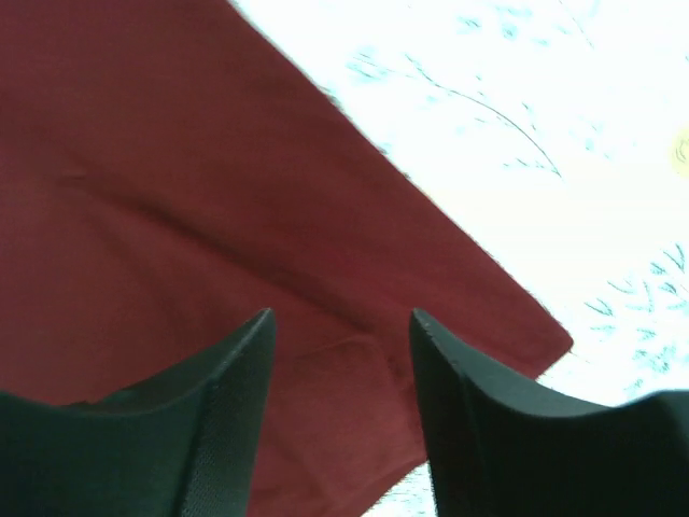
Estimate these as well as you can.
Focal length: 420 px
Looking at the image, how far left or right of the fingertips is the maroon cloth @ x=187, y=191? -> 2.9 in left
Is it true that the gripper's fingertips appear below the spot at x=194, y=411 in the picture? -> no
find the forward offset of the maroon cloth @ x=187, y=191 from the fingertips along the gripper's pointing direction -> ~3.0 in
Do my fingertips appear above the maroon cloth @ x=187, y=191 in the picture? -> no
